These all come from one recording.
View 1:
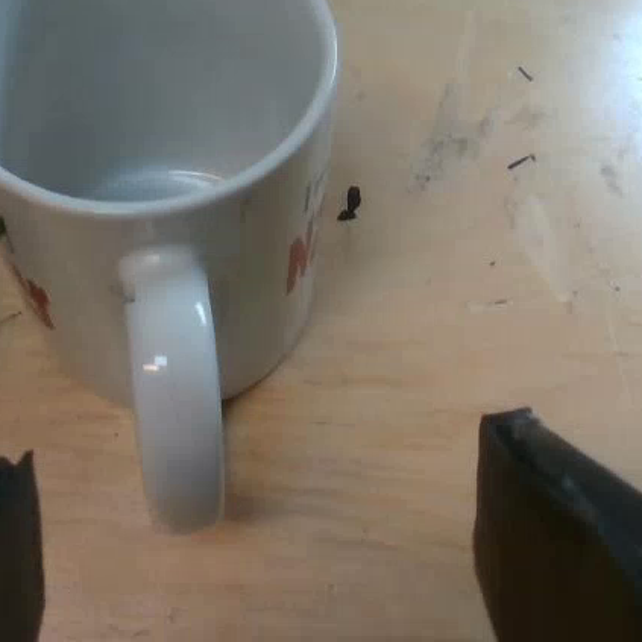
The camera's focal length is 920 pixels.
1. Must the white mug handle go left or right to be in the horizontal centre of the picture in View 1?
Right
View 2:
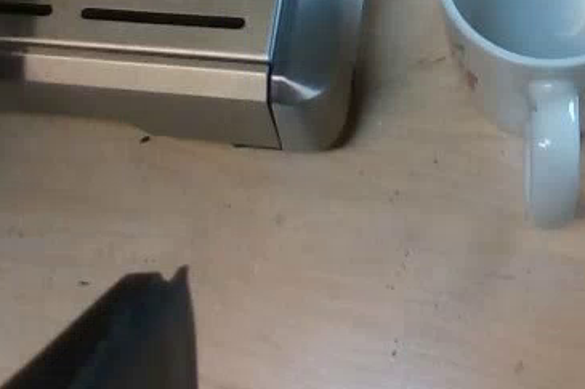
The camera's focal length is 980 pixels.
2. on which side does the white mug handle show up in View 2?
Right
